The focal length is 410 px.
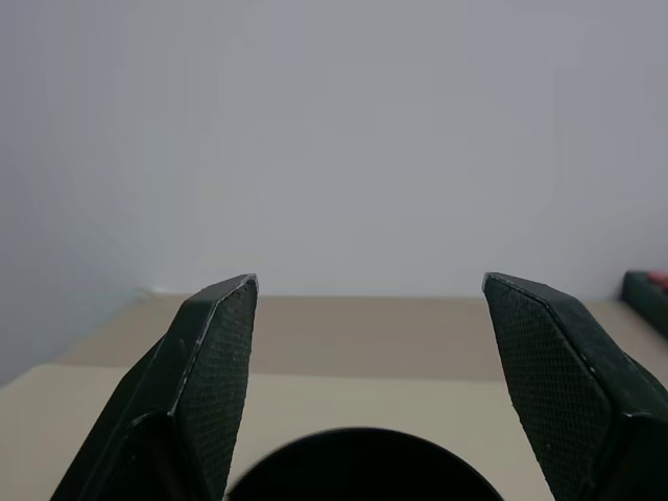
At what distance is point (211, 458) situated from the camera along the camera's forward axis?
67mm

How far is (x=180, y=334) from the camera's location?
0.220 ft

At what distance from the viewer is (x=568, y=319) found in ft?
0.226

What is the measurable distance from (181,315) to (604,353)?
6.9cm

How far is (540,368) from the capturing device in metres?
0.074

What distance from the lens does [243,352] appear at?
9.0 cm

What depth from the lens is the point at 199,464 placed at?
0.063 m

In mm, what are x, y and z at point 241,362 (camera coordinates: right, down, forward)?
(-20, 24, 88)

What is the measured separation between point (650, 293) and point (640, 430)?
53.5 cm

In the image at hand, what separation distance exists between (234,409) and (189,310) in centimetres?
2.3

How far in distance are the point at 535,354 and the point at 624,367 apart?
17 millimetres

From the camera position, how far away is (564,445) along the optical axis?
0.220ft

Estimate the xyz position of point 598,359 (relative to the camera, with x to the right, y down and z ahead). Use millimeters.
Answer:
(40, 16, 62)

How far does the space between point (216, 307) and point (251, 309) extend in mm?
25

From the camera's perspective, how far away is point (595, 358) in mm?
62

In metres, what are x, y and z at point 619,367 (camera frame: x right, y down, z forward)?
(0.042, 0.017, 0.060)

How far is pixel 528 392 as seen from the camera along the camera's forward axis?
79 millimetres
